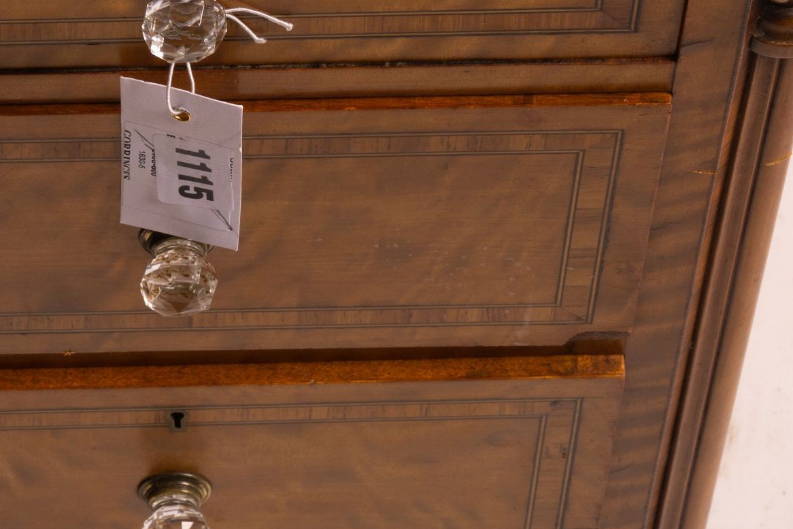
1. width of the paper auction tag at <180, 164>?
I'd say 4.9 cm.
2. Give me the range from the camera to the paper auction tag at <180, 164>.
It's about 119.5 cm away.
